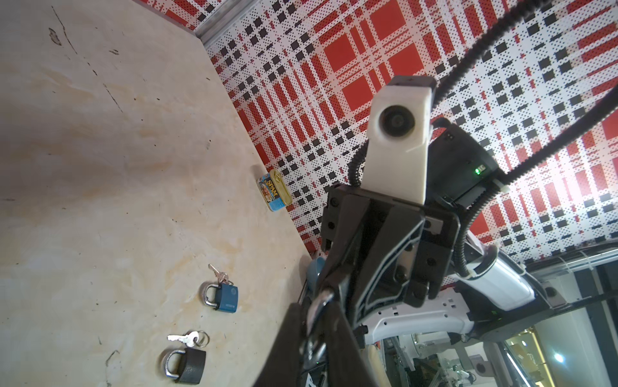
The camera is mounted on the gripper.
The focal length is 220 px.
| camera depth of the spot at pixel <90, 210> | 244 millimeters |
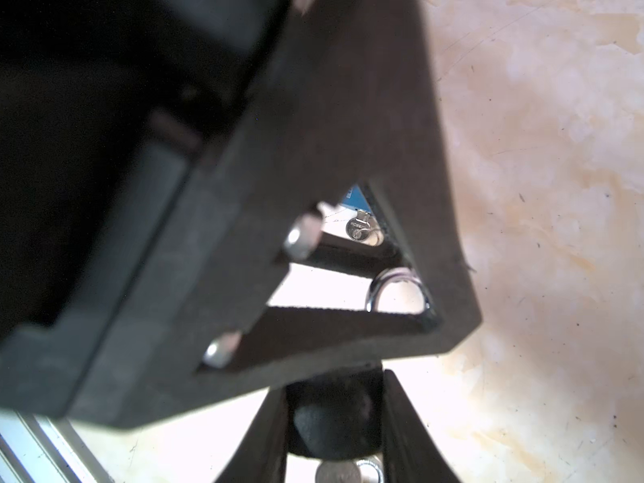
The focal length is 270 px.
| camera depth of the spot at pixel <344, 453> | 85 millimeters |
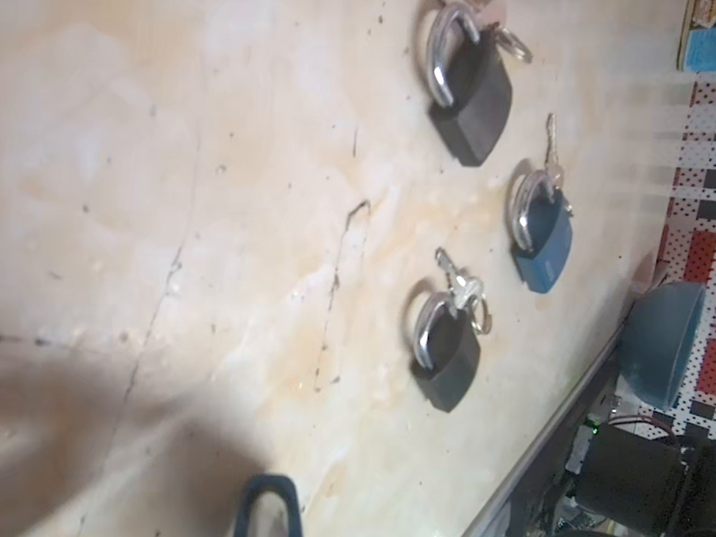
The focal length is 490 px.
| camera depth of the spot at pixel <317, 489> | 167 millimeters |
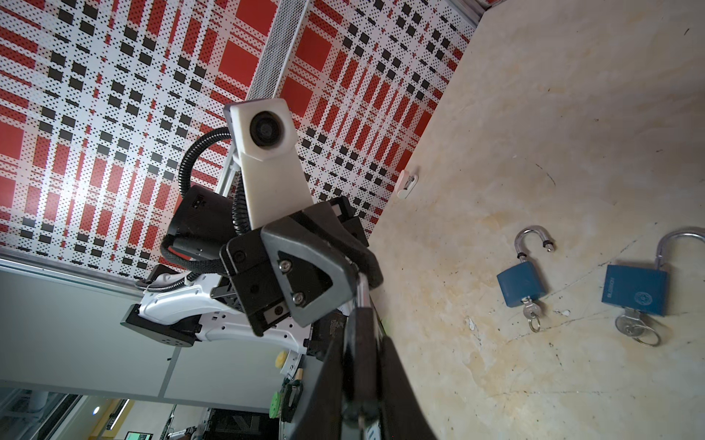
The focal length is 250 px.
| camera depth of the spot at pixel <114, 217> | 630 millimeters |
